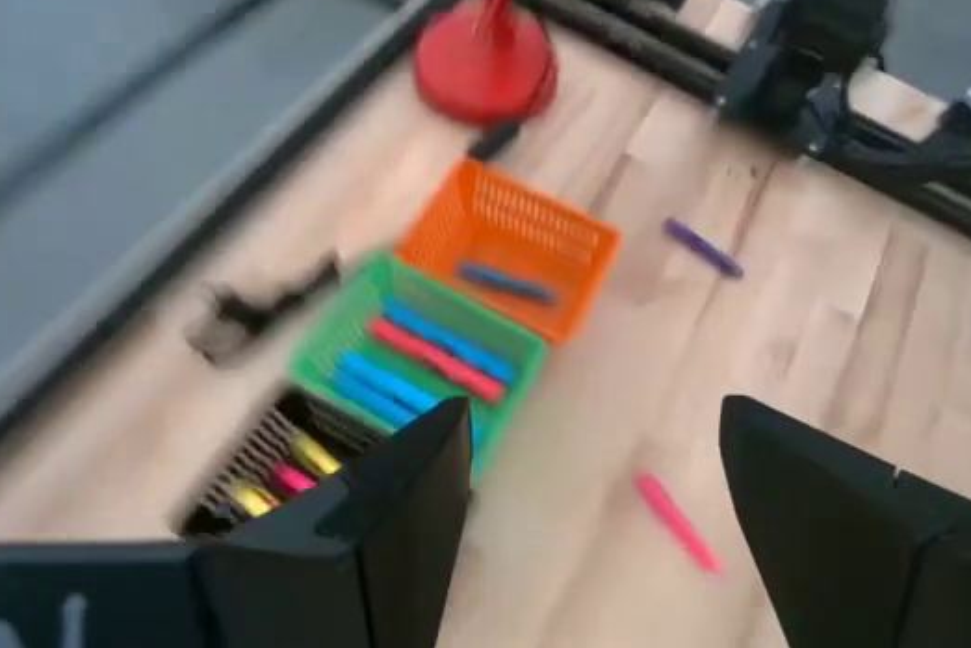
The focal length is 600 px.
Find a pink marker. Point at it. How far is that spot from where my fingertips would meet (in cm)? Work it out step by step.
Where the fingertips would meet: at (602, 428), depth ~ 11.0 cm
Pink marker: at (650, 487), depth ~ 46.5 cm
Ahead = object depth - fingertip depth = 46.5 - 11.0 = 35.5 cm
Right of the fingertips ~ 7.0 cm
Down from the fingertips ~ 10.8 cm
Distance = sqrt(ahead**2 + right**2 + down**2) = sqrt(35.5**2 + 7.0**2 + 10.8**2) = 37.8 cm
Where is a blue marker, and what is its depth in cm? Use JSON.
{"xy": [494, 364], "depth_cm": 47.4}
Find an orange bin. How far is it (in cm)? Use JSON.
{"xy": [491, 223], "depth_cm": 54.5}
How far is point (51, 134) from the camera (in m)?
1.491
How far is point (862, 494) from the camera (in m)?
0.068
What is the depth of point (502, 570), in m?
0.428
